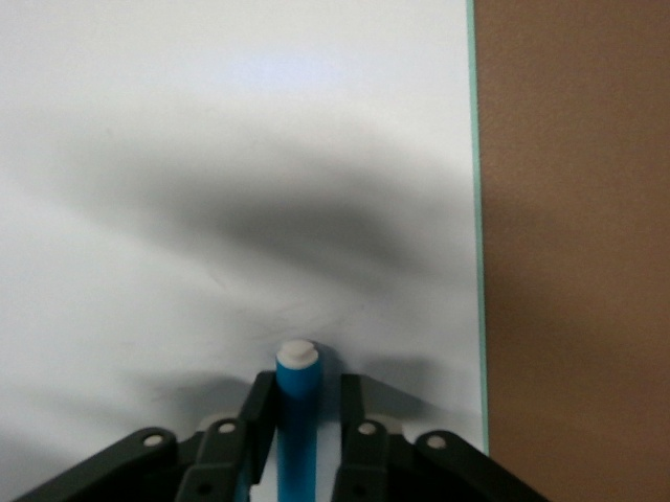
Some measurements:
Q: Find the can. Give the pixel, then the depth in mm. Write none for anything that's not in the picture.
A: none
Q: I'd like the distance from the camera to the blue marker. Write none for anything that's not in the picture.
A: The camera is 149 millimetres from the blue marker.
